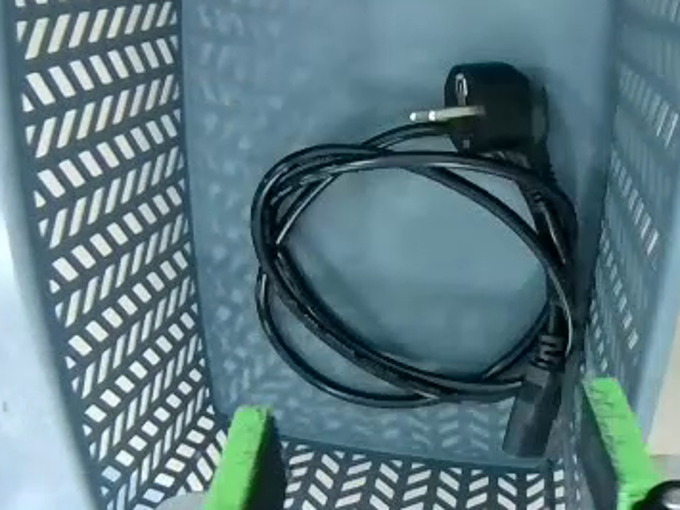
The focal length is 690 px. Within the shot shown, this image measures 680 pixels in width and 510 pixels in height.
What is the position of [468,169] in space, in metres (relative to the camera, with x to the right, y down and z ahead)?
(0.054, -0.036, 0.289)

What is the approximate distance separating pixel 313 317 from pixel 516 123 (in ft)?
0.45

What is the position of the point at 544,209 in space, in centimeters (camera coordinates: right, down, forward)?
(9.1, -2.0, 29.9)

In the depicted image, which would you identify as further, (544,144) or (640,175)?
(544,144)

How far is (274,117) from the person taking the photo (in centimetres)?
31.6

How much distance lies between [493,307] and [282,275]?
105 millimetres

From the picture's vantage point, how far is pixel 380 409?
37.5 centimetres

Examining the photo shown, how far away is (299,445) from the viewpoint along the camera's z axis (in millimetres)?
395

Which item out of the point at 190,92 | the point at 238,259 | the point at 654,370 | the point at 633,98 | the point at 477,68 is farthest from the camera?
the point at 238,259

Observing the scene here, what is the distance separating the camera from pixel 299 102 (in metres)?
0.31

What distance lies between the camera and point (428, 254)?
33.0 cm

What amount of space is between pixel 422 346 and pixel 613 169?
0.14 meters

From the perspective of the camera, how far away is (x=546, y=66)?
0.28m

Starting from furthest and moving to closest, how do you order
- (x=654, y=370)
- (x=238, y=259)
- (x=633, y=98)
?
(x=238, y=259) > (x=633, y=98) > (x=654, y=370)

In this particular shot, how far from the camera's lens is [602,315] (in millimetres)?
282

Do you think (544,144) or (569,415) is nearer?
(544,144)

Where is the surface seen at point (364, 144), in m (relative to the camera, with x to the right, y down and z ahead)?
(0.011, -0.049, 0.306)

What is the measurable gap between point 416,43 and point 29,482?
1.76 metres

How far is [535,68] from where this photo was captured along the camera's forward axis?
0.28m

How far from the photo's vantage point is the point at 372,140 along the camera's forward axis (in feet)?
1.01

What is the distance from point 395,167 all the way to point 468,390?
0.12 metres

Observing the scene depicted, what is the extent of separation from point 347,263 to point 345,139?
2.45 inches

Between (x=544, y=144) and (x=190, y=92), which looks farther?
(x=190, y=92)
